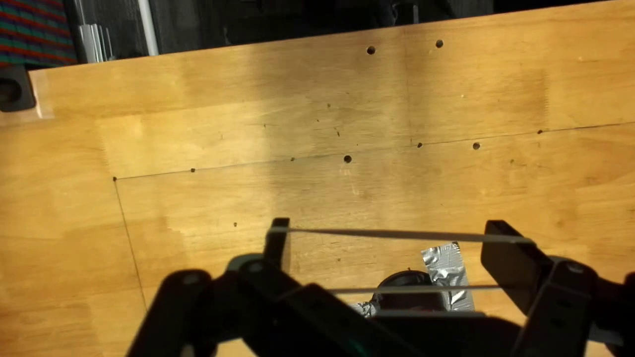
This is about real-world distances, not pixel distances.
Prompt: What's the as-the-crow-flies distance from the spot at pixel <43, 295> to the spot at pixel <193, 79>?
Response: The distance from the spot at pixel <43, 295> to the spot at pixel <193, 79> is 36.4 cm.

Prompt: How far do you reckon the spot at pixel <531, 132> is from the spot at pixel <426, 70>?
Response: The Euclidean distance from the spot at pixel <531, 132> to the spot at pixel <426, 70> measures 15.1 cm.

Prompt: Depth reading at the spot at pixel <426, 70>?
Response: The spot at pixel <426, 70> is at a depth of 43.6 cm.

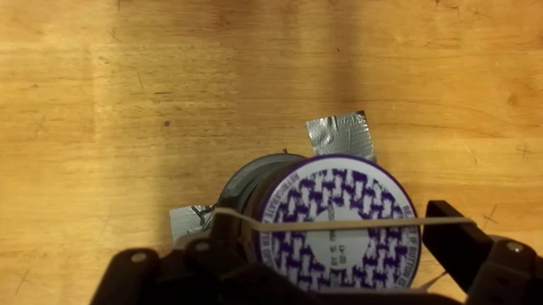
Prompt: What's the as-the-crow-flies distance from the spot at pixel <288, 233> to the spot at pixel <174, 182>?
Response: The distance from the spot at pixel <288, 233> to the spot at pixel <174, 182> is 15.4 cm.

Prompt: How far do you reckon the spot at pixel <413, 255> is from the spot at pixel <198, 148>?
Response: The Euclidean distance from the spot at pixel <413, 255> to the spot at pixel <198, 148> measures 17.9 cm.

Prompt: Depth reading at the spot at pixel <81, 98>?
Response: The spot at pixel <81, 98> is at a depth of 26.6 cm.

